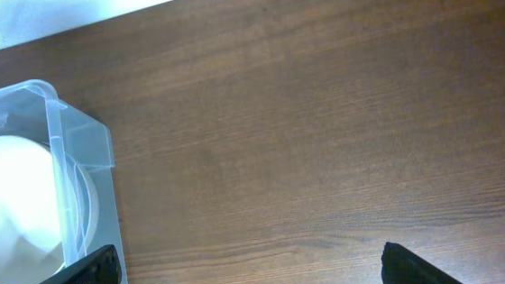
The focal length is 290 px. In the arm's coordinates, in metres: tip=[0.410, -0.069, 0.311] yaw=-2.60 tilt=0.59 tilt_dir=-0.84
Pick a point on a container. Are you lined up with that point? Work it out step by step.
Container: at (22, 110)
Spot straight below the gripper: (274, 213)
Offset right in the image ≈ -0.316 m
Offset up in the image ≈ 0.129 m
Image right, in the arm's axes = (cos(yaw), sin(yaw)) = (cos(-2.60), sin(-2.60)) = (-0.857, -0.516)
Image up, in the arm's axes = (-sin(yaw), cos(yaw)) = (0.516, -0.857)
Move = offset right × image right + offset up × image up = -0.316 × (-0.857, -0.516) + 0.129 × (0.516, -0.857) = (0.337, 0.053) m
Goal = tip + move = (0.410, -0.069) + (0.337, 0.053) = (0.747, -0.016) m
Length of the move = √(0.337² + 0.053²) = 0.341 m
Lined up (within 0.02 m)? 0.341 ≥ 0.02, so no
